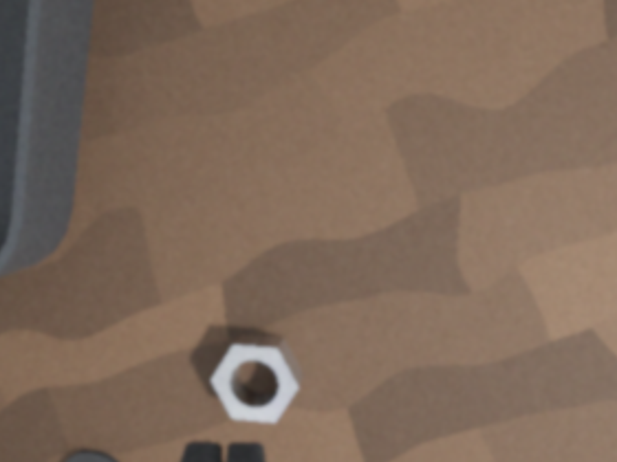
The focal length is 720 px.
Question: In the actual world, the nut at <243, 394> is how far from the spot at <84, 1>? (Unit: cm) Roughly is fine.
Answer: ~14 centimetres

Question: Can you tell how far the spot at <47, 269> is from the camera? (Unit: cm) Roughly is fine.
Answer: Around 26 centimetres.

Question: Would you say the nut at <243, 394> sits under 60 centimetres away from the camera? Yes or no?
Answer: Yes

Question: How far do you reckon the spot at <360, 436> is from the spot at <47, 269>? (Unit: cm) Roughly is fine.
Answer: Roughly 13 centimetres.

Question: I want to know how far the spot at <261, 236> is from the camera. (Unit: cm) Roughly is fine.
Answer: About 25 centimetres.

